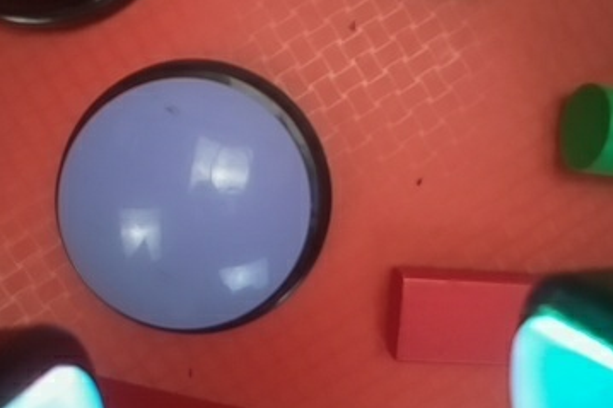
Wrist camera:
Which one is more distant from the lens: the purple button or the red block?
red block

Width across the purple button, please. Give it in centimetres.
7.6

